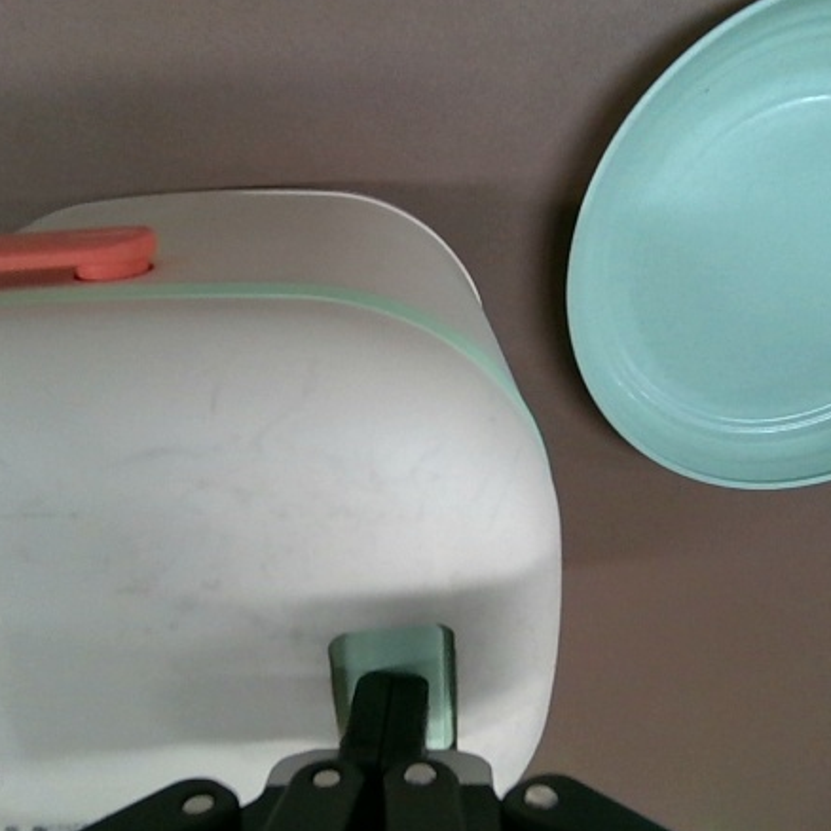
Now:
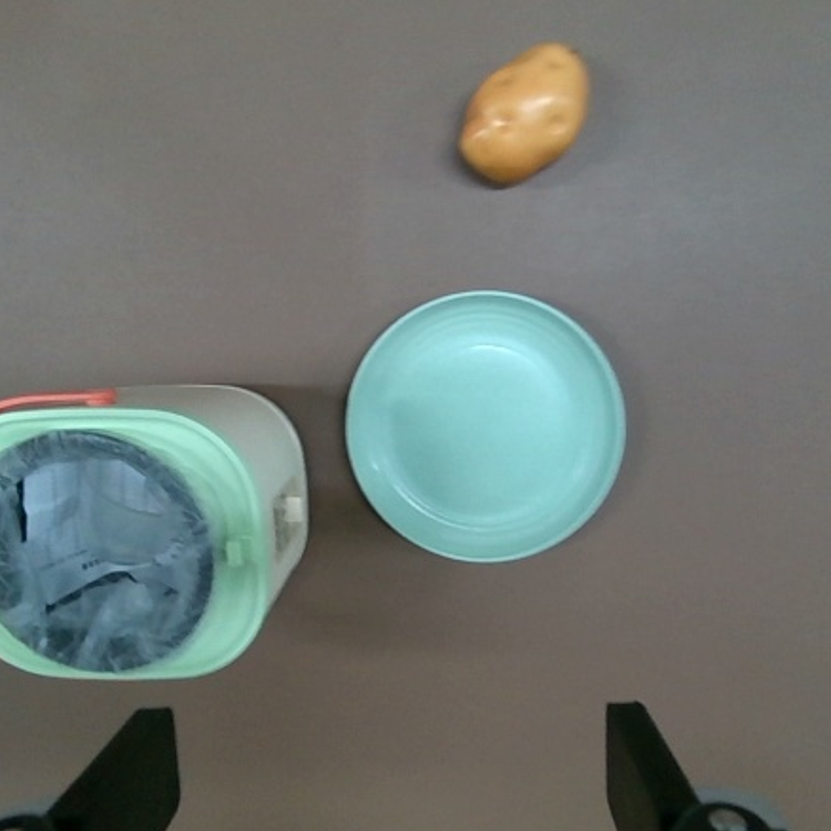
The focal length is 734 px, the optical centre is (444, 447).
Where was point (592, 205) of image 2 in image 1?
out of view
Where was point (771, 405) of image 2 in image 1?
out of view
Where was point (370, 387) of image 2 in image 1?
[615, 188]
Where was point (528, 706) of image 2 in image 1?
[768, 659]
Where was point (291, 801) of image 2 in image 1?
hidden
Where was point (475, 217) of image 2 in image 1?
out of view
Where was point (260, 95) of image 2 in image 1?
out of view
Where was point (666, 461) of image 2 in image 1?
out of view
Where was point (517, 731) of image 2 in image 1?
[745, 688]
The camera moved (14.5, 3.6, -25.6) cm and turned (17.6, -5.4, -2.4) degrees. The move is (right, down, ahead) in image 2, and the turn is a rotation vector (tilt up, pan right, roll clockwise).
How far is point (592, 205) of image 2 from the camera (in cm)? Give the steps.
Same point in image 1: out of view, so can't triangulate
Depth ≈ 51.4 cm
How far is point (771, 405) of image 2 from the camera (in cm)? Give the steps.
Same point in image 1: out of view, so can't triangulate
Depth ≈ 53.5 cm
